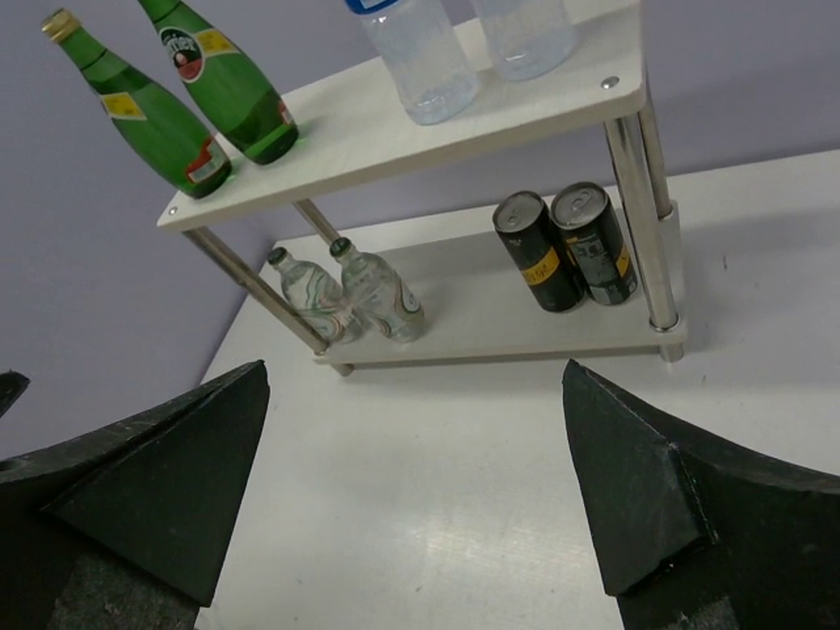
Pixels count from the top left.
> Looking at the gripper, is the green bottle located at (226, 84) off to its left or its right?
left
> Still short of the green bottle located at (226, 84) after the jaws advance 700 millimetres straight ahead? (Y/N)
N
